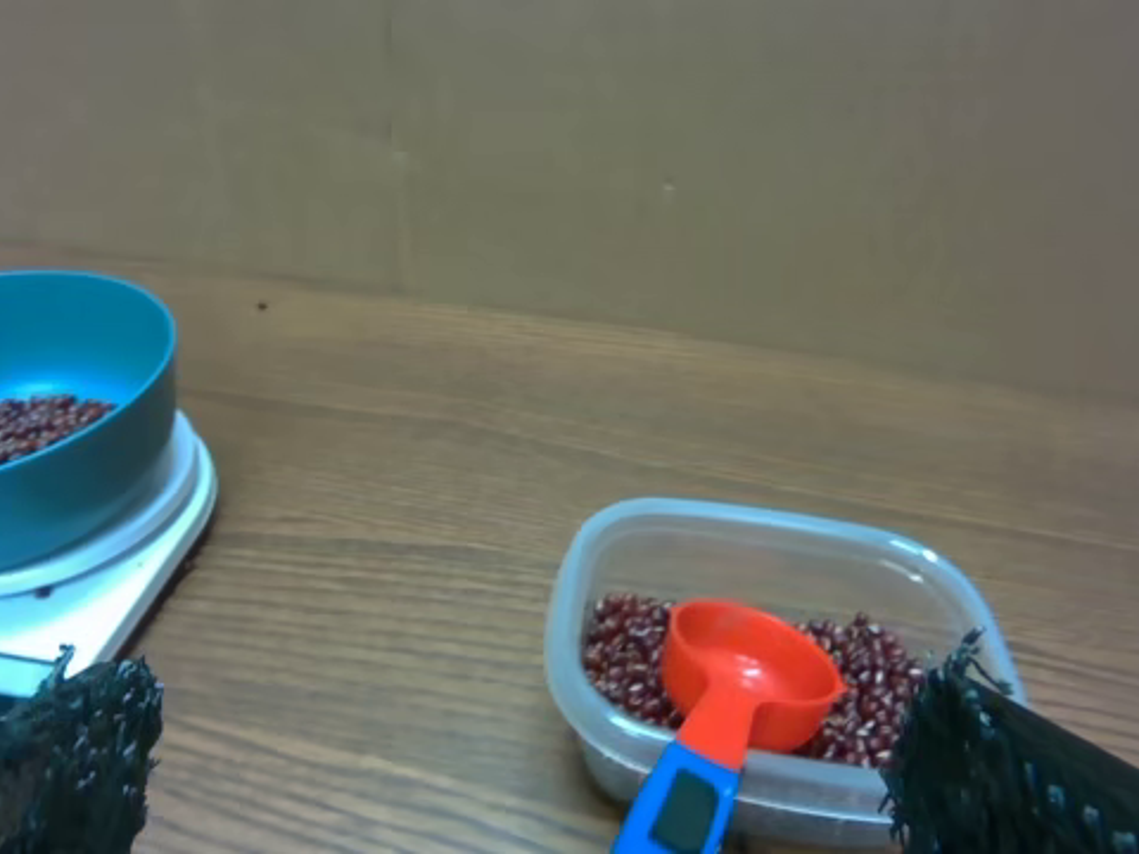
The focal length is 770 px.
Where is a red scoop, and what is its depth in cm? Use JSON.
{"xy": [736, 639], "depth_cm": 31.2}
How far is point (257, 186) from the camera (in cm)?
57.8
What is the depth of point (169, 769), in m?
0.291
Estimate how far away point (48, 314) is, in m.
0.390
